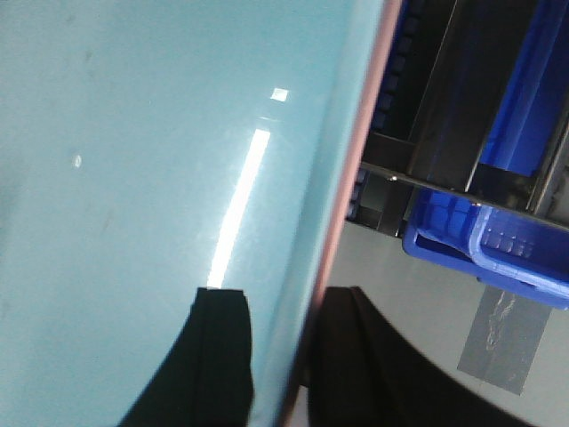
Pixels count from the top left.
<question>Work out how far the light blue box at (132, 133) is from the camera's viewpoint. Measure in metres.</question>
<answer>Roughly 0.191 metres from the viewpoint.</answer>
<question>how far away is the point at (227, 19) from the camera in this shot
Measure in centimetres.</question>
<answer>That's 18.4 centimetres.</answer>
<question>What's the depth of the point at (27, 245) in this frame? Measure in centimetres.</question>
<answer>Estimated at 20.2 centimetres.</answer>
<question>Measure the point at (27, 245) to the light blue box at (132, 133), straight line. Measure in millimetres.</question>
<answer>73 millimetres or so.</answer>
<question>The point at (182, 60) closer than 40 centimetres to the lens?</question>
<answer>yes</answer>
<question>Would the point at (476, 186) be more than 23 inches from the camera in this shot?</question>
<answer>no</answer>
